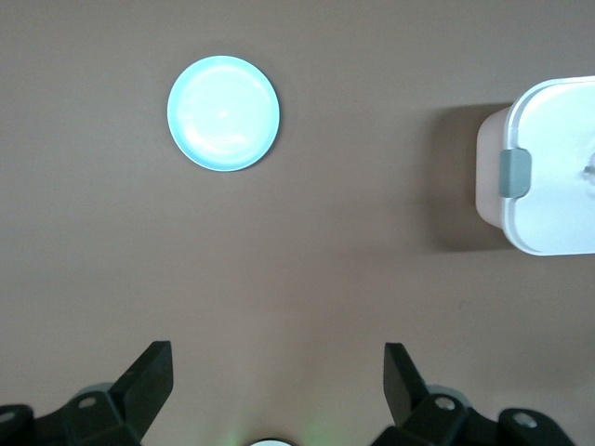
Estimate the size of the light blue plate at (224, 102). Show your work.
Real size ≈ 18.5 cm
Opposite edges: (223, 56), (223, 170)
Size in pixels = 170 - 56 = 114 px
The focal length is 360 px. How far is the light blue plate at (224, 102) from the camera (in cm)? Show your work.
Depth = focal length × real size / size in pixels = 360 × 18.5 / 114 = 58.4 cm
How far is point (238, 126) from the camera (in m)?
0.61
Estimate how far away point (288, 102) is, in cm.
61.1
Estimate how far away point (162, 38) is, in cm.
59.1
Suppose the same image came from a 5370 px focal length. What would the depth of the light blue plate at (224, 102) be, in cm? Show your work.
Depth = focal length × real size / size in pixels = 5370 × 18.5 / 114 = 871.4 cm
